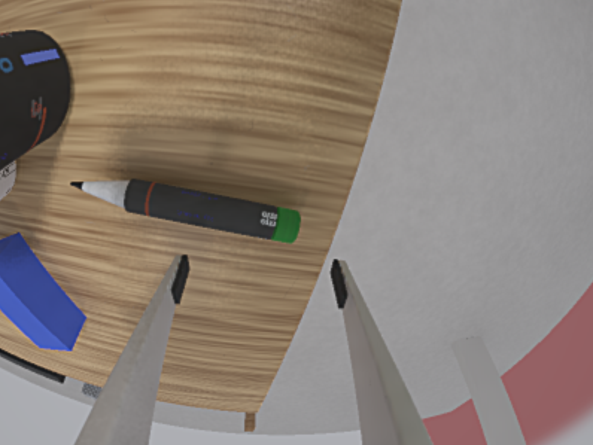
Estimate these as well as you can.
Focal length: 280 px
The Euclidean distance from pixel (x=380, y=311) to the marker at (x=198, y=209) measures 175.0 cm.
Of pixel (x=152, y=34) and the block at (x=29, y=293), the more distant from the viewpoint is the block at (x=29, y=293).
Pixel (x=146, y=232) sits 12.7 cm from the camera.
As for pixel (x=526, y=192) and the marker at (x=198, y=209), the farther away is pixel (x=526, y=192).
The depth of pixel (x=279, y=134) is 10.7 cm.
